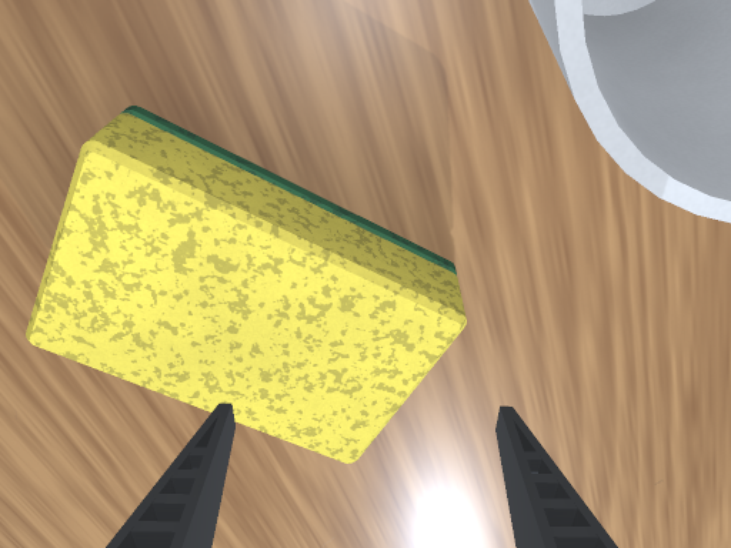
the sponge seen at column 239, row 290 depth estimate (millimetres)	161
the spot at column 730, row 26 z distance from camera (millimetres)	123
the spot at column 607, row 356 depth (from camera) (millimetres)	212
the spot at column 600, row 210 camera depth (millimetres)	181
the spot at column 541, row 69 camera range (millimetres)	159
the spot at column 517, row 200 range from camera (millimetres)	180
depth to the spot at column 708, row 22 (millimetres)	128
